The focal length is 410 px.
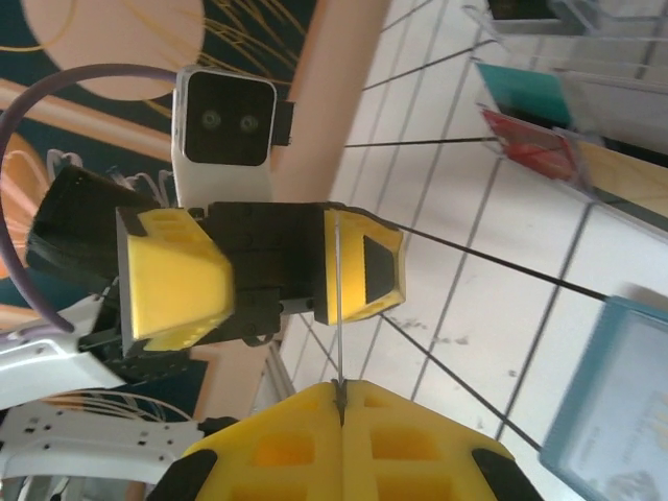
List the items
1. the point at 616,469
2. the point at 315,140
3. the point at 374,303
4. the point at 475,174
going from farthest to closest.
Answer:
the point at 315,140 > the point at 475,174 > the point at 616,469 > the point at 374,303

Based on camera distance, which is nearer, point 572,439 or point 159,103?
point 572,439

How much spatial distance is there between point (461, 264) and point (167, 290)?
285mm

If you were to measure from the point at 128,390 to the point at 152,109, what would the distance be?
19.27 inches

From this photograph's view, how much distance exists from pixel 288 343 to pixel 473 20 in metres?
0.56

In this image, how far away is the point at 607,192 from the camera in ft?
0.75

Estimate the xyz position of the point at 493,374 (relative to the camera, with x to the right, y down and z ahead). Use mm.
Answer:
(116, 86, 297)

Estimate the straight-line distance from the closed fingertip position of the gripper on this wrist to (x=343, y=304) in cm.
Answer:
9.3

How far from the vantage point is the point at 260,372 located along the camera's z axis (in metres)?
0.84

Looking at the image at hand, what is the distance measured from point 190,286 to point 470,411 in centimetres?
25.9

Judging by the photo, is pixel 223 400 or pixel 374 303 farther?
pixel 223 400

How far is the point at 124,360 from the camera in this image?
0.30 meters

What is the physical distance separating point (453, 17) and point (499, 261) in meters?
0.33

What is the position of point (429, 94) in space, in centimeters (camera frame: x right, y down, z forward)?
(11.4, -19.1, 48.9)

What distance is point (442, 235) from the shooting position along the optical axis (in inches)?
15.68

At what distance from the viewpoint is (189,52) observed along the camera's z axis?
0.67 meters

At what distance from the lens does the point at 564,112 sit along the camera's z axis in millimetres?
232

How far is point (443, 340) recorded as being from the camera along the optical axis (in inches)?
14.10

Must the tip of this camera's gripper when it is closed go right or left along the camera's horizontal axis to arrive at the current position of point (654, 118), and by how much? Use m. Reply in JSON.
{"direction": "right", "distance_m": 0.135}

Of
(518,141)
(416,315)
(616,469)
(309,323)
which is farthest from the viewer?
(309,323)

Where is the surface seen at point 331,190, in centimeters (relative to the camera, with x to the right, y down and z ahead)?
(-0.4, -11.3, 72.7)

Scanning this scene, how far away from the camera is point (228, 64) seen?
27.17 inches

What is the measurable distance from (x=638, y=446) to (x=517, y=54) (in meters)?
0.30

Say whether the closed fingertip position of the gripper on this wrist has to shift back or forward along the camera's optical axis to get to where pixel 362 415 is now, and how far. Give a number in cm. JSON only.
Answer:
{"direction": "back", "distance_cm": 2.0}

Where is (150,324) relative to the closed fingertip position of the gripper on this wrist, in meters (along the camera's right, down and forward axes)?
(-0.060, -0.013, 0.036)

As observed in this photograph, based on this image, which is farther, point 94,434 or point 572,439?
point 94,434

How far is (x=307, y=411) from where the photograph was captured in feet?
0.25
